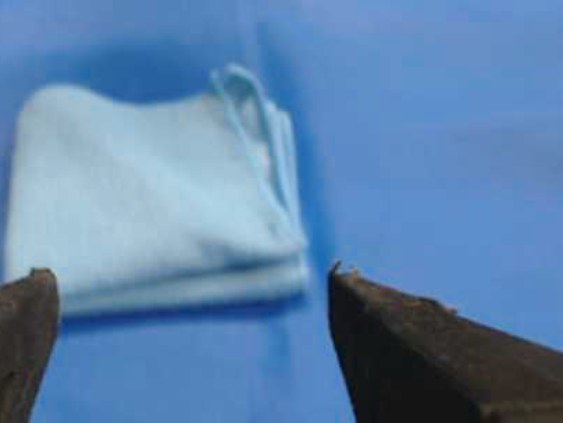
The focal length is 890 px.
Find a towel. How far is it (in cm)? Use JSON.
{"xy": [153, 198], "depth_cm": 44.7}
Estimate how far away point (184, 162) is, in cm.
47.4
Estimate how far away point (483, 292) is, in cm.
40.9
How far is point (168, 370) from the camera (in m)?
0.398
